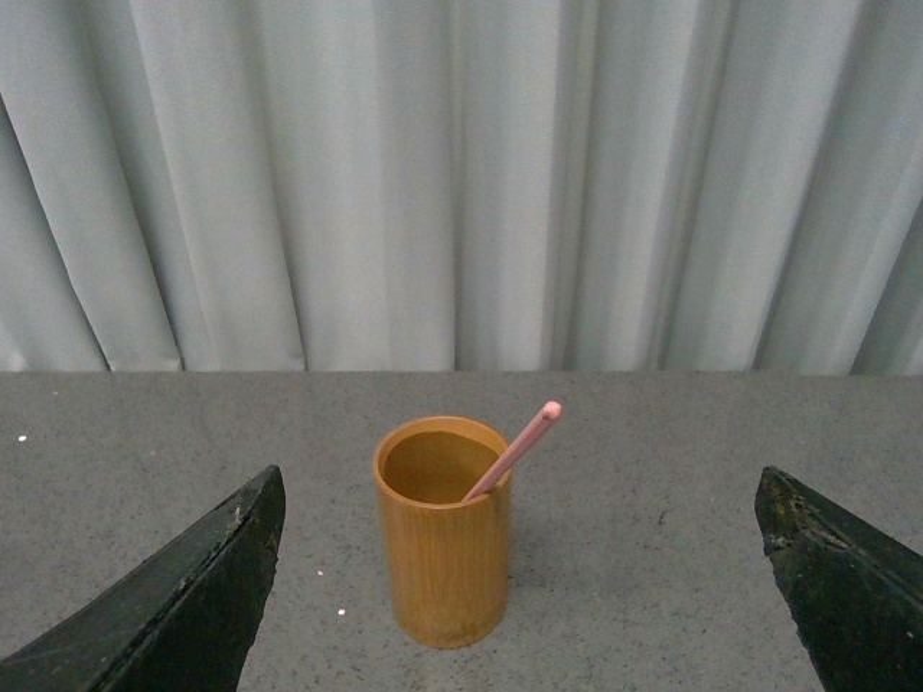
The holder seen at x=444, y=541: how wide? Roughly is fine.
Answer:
8 centimeters
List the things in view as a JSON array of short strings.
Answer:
["orange-brown cup", "pink stick", "grey curtain", "grey speckled surface", "two dark gripper fingers"]
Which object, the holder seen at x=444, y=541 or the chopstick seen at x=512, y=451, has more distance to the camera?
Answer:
the holder
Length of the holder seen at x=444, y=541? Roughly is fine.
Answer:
15 centimeters
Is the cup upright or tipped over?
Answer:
The cup is standing upright.
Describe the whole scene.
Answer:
An orange-brown cup with a pink stick leaning in it stands on a grey speckled surface. A pale grey curtain hangs across the background. Two dark gripper fingers reach in from the lower left and lower right.
